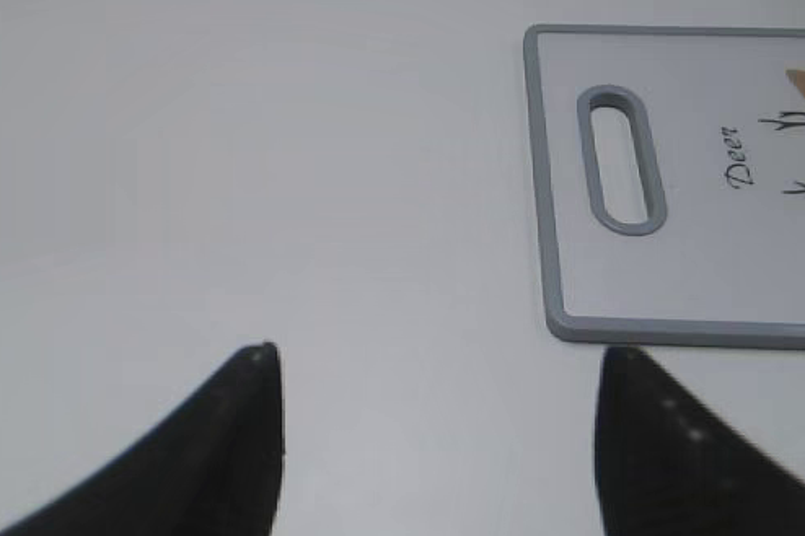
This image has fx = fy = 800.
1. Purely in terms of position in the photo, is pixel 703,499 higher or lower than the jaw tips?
In the photo, pixel 703,499 appears lower than the jaw tips.
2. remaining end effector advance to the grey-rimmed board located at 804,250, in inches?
That'd be 10.6in.
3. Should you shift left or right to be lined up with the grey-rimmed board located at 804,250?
right
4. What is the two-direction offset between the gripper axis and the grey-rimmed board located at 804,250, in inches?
Shift 7.4in right and 3.8in down.
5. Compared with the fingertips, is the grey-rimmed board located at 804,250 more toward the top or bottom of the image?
The grey-rimmed board located at 804,250 is closer to the top edge than the fingertips.
